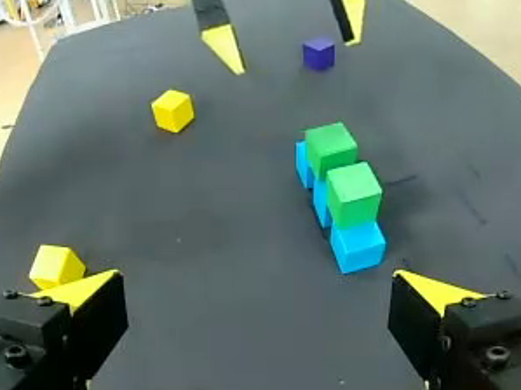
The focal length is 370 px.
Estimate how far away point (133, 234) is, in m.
0.28
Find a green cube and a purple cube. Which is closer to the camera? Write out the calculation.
Green cube: at (354, 187), depth: about 23.3 cm
Purple cube: at (319, 54), depth: about 44.0 cm
Depths: 23.3 < 44.0
Answer: green cube
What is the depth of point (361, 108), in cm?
39.3
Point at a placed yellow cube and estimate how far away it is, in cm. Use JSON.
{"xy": [56, 265], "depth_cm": 22.6}
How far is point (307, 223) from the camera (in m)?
0.28
